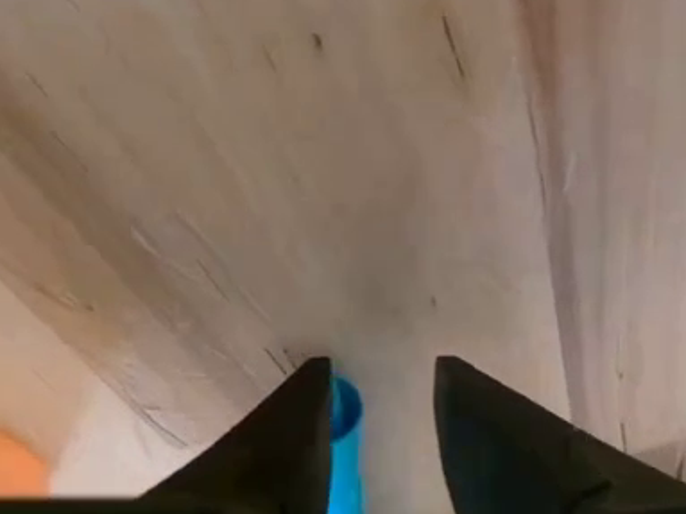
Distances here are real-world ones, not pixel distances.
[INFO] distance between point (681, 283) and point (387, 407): 7.1 centimetres
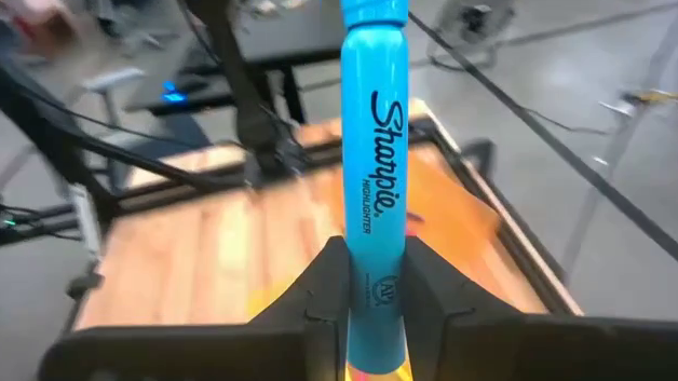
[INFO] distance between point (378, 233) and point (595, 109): 270.0 centimetres
